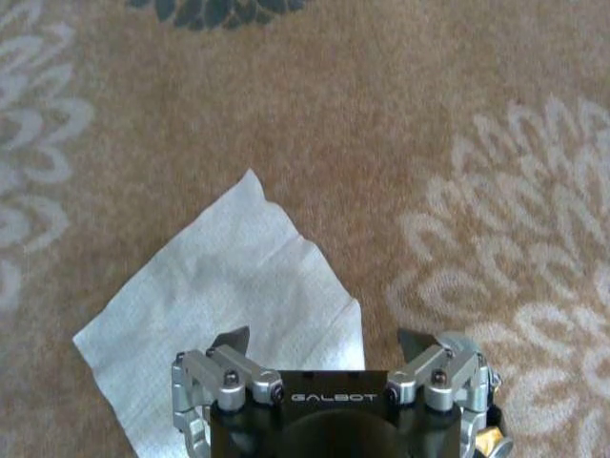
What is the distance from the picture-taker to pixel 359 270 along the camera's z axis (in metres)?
0.272

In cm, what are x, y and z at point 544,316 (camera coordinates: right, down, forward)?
(20.3, 5.3, 26.3)

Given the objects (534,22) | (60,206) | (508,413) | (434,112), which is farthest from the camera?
(534,22)

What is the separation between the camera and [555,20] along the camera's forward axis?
0.376 meters

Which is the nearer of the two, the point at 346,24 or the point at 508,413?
the point at 508,413

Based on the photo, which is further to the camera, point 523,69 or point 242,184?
point 523,69

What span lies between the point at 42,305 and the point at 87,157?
4.33 inches

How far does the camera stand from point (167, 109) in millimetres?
319

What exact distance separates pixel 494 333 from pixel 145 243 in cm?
30.7

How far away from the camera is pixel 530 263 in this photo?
27.8cm

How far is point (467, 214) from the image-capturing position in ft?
0.955

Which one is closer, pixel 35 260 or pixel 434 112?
pixel 35 260

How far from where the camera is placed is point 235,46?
13.72 inches

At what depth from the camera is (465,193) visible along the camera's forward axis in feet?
0.978

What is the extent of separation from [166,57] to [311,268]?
24.2 centimetres

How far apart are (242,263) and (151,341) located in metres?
0.087

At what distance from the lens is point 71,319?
0.252m

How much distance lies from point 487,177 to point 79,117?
41.4cm

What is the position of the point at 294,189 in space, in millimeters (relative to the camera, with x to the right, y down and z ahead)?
(-14, -32, 295)

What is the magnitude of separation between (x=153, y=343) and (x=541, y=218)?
35.9cm

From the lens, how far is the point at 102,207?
0.283 meters

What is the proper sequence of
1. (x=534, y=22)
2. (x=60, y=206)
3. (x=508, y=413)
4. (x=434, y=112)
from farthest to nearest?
(x=534, y=22)
(x=434, y=112)
(x=60, y=206)
(x=508, y=413)

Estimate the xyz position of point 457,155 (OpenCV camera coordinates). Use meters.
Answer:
(0.151, -0.060, 0.311)
